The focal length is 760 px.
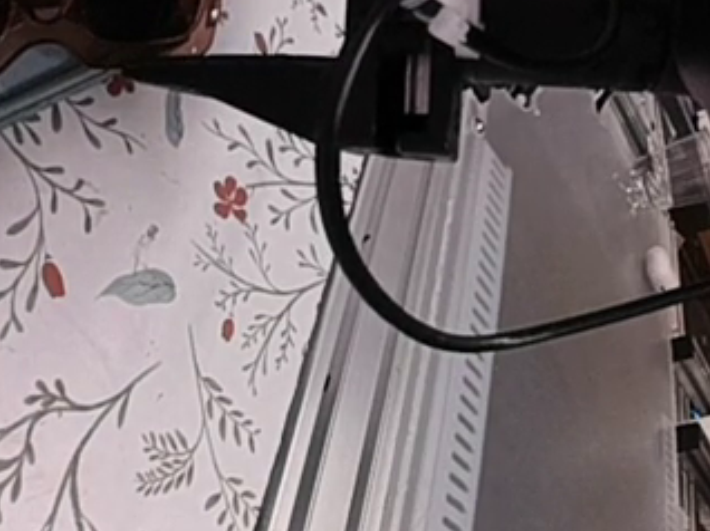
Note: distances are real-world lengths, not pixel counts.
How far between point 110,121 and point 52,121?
0.02 m

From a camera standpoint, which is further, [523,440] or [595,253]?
[595,253]

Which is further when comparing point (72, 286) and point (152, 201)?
point (152, 201)

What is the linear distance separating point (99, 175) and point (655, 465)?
0.56 meters

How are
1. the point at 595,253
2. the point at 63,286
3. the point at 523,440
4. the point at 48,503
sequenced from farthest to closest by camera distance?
the point at 595,253
the point at 523,440
the point at 63,286
the point at 48,503

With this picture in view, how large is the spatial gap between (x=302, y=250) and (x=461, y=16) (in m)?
0.17

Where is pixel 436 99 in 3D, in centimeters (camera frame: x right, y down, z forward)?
(2.0, -4.1, 18.2)

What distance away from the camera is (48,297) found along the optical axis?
0.20 m

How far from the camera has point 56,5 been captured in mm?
190

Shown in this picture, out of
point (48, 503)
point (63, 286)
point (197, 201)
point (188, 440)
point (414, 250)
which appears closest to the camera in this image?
point (48, 503)

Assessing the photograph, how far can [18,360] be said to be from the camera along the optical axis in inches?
7.54

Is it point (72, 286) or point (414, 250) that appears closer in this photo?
point (72, 286)

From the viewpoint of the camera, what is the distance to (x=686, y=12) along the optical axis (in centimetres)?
15.5

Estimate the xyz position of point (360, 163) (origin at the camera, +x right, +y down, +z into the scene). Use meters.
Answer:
(0.003, -0.048, 0.355)

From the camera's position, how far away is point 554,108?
63.1 cm

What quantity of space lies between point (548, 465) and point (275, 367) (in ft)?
0.76

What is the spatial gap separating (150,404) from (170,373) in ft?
0.04

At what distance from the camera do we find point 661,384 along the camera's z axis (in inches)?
27.52

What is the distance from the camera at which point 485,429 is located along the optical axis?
0.39 meters

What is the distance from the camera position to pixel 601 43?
0.585ft

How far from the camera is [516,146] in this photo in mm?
529

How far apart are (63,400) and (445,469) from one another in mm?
198

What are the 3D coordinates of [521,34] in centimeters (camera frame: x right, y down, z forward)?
(4.1, -5.8, 18.2)
